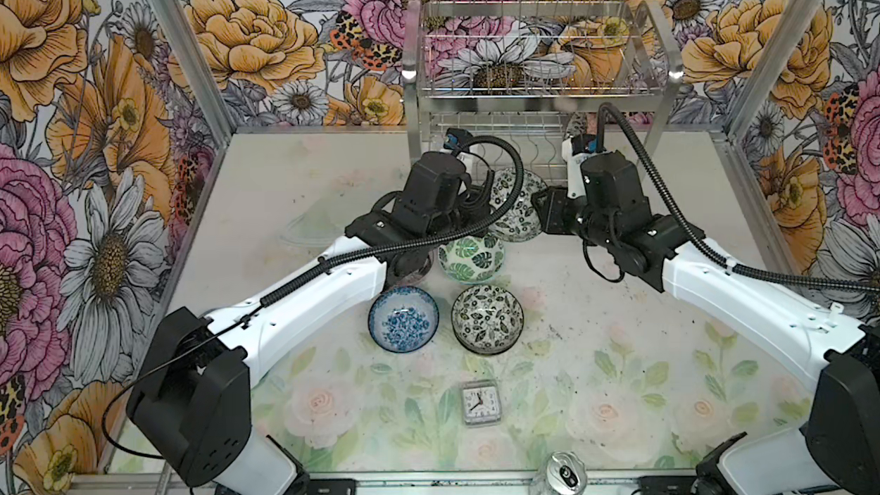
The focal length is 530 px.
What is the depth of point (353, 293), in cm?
54.3
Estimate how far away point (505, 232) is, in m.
0.844
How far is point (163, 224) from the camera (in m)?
1.009
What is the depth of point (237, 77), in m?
1.150
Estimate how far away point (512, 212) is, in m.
0.864
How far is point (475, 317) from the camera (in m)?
0.904
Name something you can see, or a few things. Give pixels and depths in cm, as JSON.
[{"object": "black white patterned bowl", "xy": [486, 319], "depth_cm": 90.4}, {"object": "small square alarm clock", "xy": [479, 398], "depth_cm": 83.1}, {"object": "blue floral bowl", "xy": [400, 319], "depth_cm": 92.3}, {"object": "silver drink can", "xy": [565, 474], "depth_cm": 65.7}]
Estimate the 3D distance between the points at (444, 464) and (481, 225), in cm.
43.1
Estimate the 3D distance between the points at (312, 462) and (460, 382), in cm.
24.9
